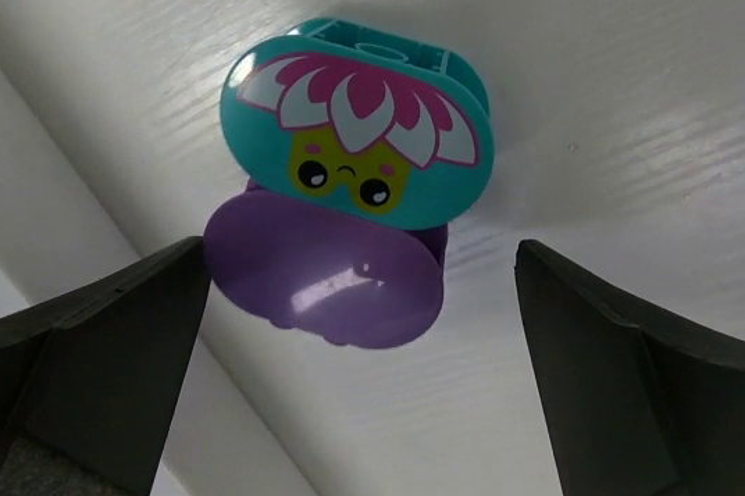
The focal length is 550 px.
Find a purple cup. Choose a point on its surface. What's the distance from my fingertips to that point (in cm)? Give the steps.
Where the fingertips would meet: at (360, 252), depth: about 14.9 cm
Purple cup: at (325, 281), depth: about 13.3 cm
Ahead = object depth - fingertip depth = 13.3 - 14.9 = -1.6 cm
Right of the fingertips: about -0.8 cm
Down from the fingertips: about 0.5 cm
Distance = sqrt(ahead^2 + right^2 + down^2) = sqrt((-1.6)^2 + (-0.8)^2 + 0.5^2) = 1.9 cm
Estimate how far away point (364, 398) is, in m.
0.192
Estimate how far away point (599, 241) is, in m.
0.156
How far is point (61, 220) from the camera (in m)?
0.158
